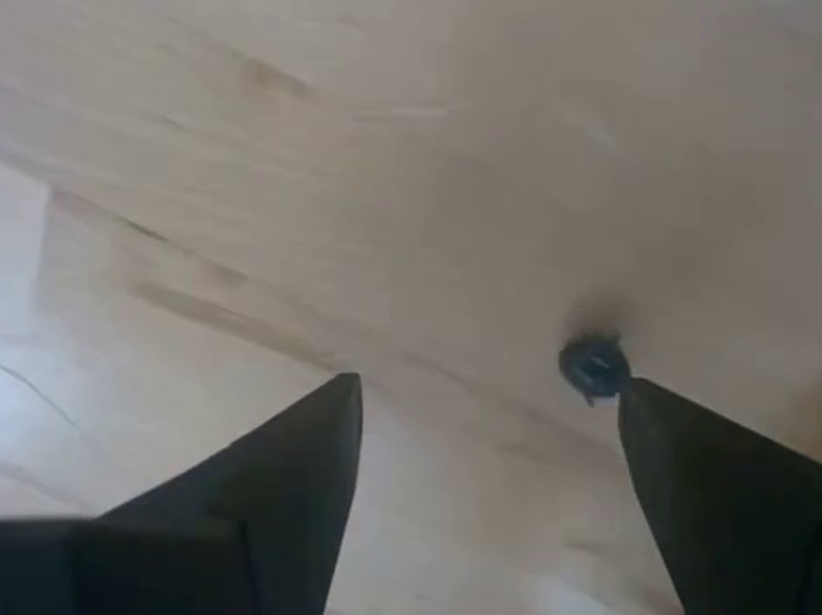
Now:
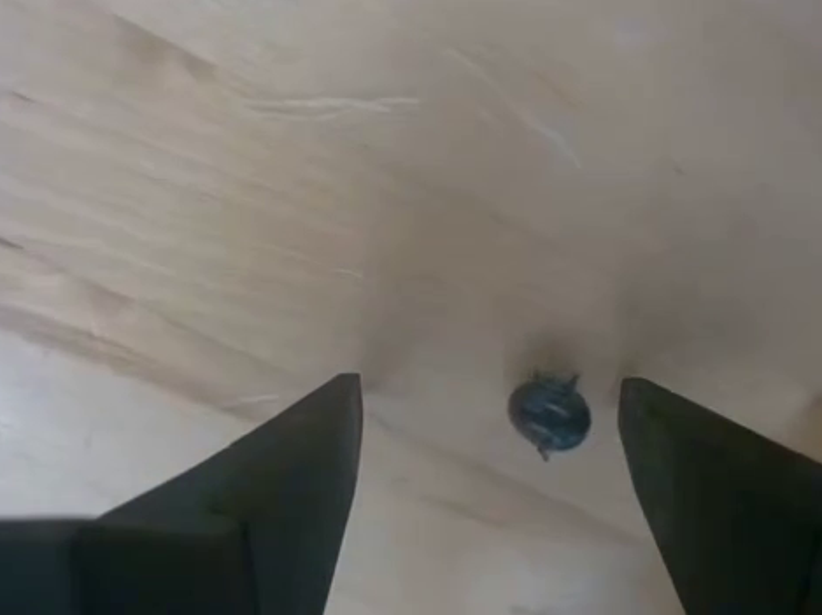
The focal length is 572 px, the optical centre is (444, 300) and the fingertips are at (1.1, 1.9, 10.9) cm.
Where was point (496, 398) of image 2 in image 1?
[549, 353]
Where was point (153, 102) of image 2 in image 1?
[264, 118]
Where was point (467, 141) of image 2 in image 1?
[517, 138]
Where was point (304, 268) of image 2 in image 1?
[385, 247]
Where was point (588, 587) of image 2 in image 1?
[627, 521]
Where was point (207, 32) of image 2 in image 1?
[307, 61]
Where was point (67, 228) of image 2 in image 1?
[199, 221]
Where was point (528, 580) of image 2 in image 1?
[576, 513]
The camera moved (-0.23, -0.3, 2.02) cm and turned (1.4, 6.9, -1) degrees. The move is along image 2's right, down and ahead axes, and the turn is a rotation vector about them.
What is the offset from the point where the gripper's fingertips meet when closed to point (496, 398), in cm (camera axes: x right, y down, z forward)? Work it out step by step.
Same point in image 1: (549, 353)
Lens distortion: small
Corrected for the turn = (549, 353) rotated by (-1.4, -6.9, 1) degrees = (478, 367)
Shift in y = 367 − 398 = -31 px
Pixels from centre = 367 − 300 = 67 px
Depth = (focal length × move down − pixels from centre × move ahead) ÷ shift = (572 × (-0.3) − 67 × 2.02) ÷ (-31) = (-171.6 − 135.34) ÷ (-31) = -306.94 ÷ (-31) = 9.9 cm
Right of the camera = (x − centre x) × depth ÷ focal length = (496 − 444) × 9.9 ÷ 572 = 0.9 cm
Down from the camera = (y − centre y) × depth ÷ focal length = (398 − 300) × 9.9 ÷ 572 = 1.7 cm
From the fingertips = (right, down, depth) − fingertips = (0.9, 1.7, 9.9) − (1.1, 1.9, 10.9) = (-0.2, -0.2, -1.0) cm
Between the fingers? yes
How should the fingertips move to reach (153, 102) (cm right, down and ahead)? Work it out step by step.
Same point in image 1: (264, 118)
Lens distortion: small
Corrected for the turn = (264, 118) rotated by (-1.4, -6.9, 1) degrees = (190, 121)
Shift in x = 190 − 153 = 37 px
Pixels from centre = 190 − 444 = -254 px
Depth = (focal length × move right − pixels from centre × move ahead) ÷ shift = (572 × (-0.23) − (-254) × 2.02) ÷ 37 = (-131.56 − (-513.08)) ÷ 37 = 381.52 ÷ 37 = 10.3 cm
Right of the camera = (x − centre x) × depth ÷ focal length = (153 − 444) × 10.3 ÷ 572 = -5.2 cm
Down from the camera = (y − centre y) × depth ÷ focal length = (102 − 300) × 10.3 ÷ 572 = -3.6 cm
From the fingertips = (right, down, depth) − fingertips = (-5.2, -3.6, 10.3) − (1.1, 1.9, 10.9) = (-6.3, -5.5, -0.6) cm
Between the fingers? no
